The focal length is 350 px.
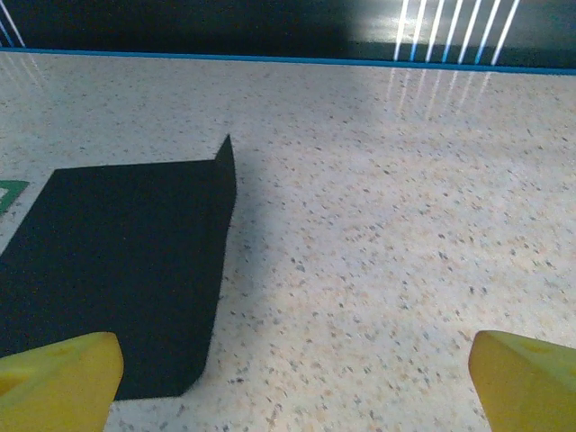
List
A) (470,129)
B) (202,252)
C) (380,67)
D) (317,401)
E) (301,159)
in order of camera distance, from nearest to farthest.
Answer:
(317,401) → (202,252) → (301,159) → (470,129) → (380,67)

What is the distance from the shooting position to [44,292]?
0.20m

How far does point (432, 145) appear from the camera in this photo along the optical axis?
0.934 ft

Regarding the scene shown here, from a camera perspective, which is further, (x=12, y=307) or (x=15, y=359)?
(x=12, y=307)

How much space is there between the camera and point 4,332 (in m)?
0.18

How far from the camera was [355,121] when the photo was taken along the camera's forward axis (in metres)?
0.31

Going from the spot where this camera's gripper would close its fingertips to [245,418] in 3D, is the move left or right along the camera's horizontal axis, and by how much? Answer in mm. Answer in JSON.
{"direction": "left", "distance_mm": 20}

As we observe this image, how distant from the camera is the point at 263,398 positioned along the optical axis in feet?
0.51

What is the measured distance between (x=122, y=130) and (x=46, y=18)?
11.26 inches

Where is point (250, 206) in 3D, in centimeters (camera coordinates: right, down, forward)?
(-2.6, -0.9, 24.1)

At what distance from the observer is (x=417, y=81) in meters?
0.36

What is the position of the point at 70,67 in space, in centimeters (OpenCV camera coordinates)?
(-25.7, -17.8, 40.9)

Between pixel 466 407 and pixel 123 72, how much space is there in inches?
17.21

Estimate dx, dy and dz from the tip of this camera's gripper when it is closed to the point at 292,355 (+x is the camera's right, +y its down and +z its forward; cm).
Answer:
(0.0, 3.1, 7.7)

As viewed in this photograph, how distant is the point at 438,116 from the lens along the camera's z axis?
315 millimetres

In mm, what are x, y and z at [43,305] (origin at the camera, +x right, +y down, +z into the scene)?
(-134, 47, 191)

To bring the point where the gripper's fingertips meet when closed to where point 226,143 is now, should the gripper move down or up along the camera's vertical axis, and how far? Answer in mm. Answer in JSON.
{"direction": "up", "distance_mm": 87}

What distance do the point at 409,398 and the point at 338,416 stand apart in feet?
0.11

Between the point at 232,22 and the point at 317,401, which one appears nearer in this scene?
the point at 317,401

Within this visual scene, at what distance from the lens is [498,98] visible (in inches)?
13.16

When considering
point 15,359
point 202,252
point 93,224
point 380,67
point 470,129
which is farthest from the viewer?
point 380,67

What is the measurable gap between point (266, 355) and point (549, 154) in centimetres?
26.5

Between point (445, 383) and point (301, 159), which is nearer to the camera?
point (445, 383)

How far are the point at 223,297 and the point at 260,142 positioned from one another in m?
0.15

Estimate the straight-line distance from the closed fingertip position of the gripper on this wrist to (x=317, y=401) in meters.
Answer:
0.08

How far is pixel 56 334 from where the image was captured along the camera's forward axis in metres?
0.18

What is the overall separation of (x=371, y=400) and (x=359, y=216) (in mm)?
114
